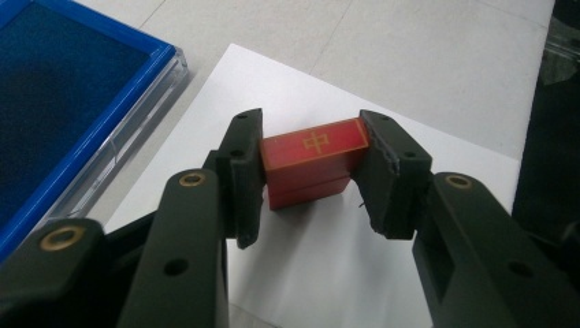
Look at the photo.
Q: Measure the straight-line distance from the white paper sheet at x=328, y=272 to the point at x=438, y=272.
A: That's roughly 5 centimeters.
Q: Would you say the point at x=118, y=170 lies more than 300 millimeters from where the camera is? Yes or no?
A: No
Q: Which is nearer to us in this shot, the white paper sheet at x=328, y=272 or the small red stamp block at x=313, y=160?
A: Closer: the small red stamp block
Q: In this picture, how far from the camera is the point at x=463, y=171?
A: 13 centimeters or so.
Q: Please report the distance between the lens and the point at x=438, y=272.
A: Looks like 7 centimeters.
